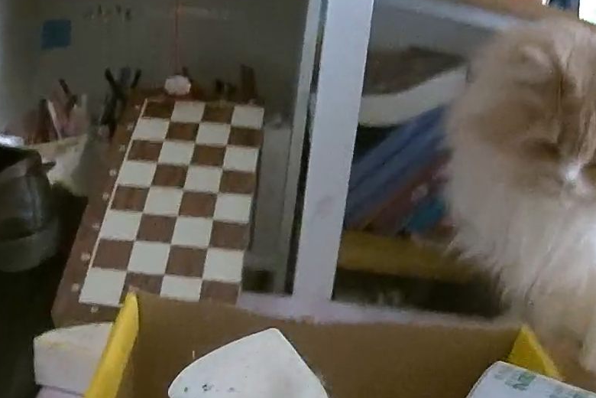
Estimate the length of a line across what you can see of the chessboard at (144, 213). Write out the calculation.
Actual size ≈ 14.6 cm
Endpoints: (87, 207), (250, 225)
Apparent size = √((250 − 87)² + (225 − 207)²) = 164 px
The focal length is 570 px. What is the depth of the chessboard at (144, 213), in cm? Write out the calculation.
Depth = focal length × actual size / apparent size = 570 × 14.6 / 164 = 50.7 cm
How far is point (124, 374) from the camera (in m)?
0.282
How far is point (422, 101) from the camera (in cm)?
53.0
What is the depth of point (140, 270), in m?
0.448
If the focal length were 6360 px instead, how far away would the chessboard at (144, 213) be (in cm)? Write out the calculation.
Depth = focal length × actual size / apparent size = 6360 × 14.6 / 164 = 566.2 cm
